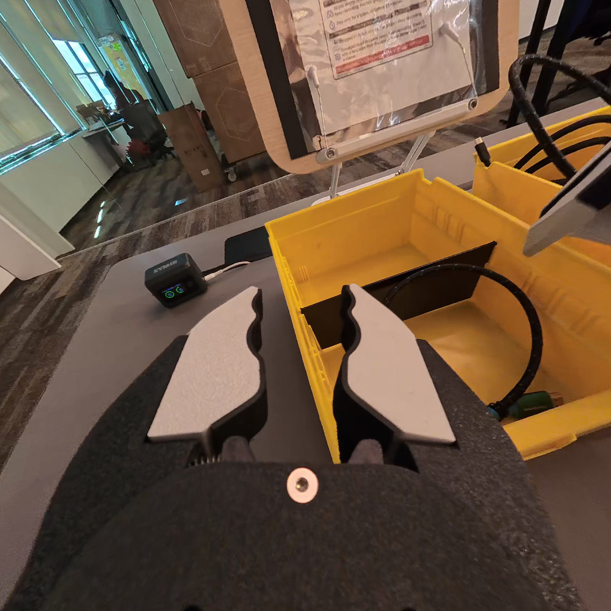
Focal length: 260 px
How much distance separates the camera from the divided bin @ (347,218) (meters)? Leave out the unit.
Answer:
0.343
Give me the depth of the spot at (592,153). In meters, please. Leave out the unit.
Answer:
0.325
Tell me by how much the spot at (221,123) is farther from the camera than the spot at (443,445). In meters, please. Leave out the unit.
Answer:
2.441
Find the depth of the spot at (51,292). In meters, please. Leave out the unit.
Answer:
2.239
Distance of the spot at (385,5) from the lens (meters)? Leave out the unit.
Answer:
0.291
